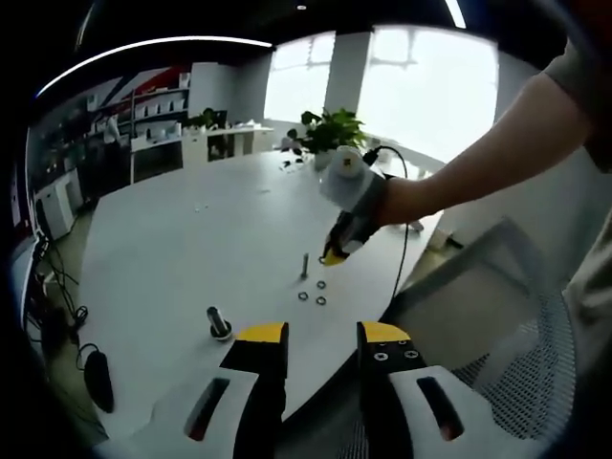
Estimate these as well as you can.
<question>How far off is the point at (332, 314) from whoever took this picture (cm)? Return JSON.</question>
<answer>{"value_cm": 32.8}</answer>
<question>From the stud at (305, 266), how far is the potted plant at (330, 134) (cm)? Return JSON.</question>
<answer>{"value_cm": 81.0}</answer>
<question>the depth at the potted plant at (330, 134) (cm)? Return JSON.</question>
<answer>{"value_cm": 94.7}</answer>
